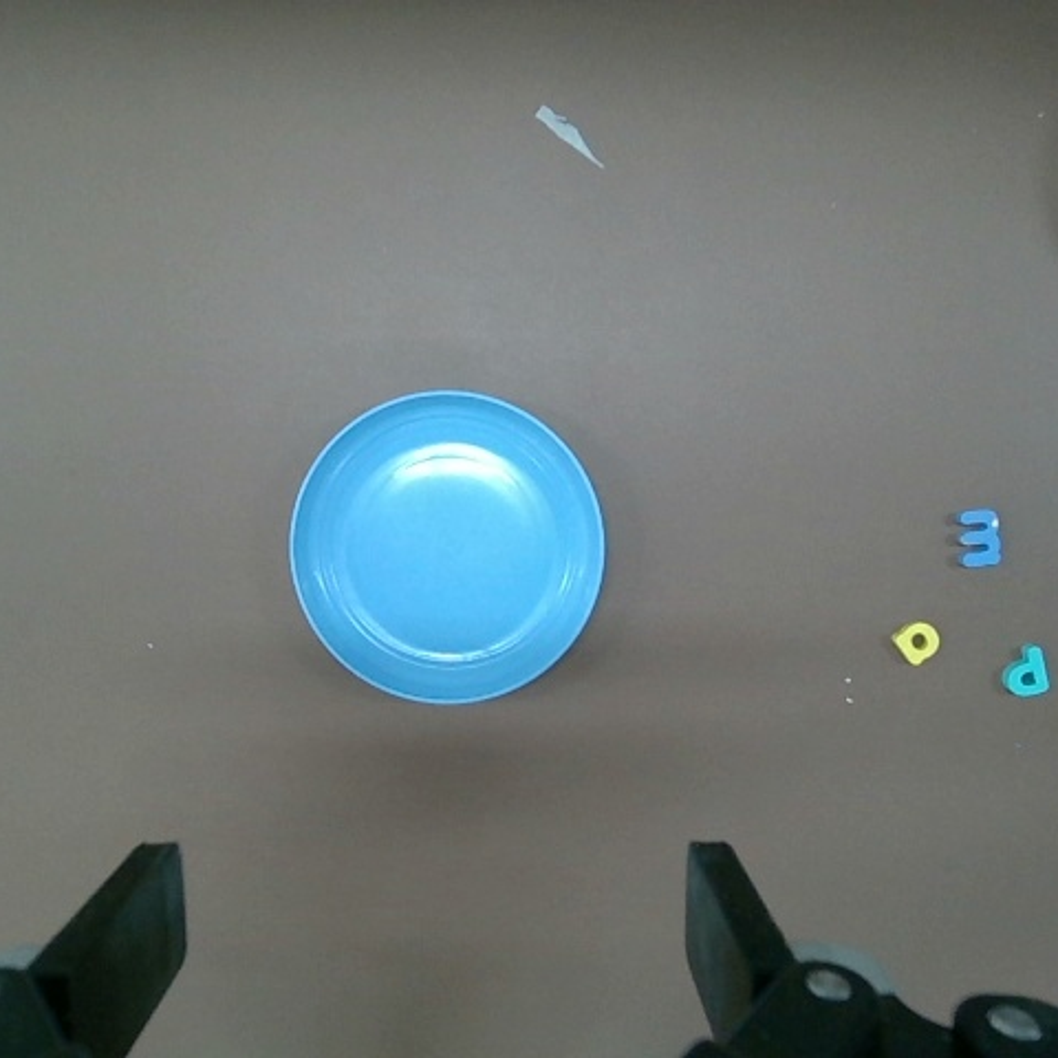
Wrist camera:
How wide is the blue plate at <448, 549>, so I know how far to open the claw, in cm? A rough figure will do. 20 cm
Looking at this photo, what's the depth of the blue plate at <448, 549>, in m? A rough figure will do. 0.55 m
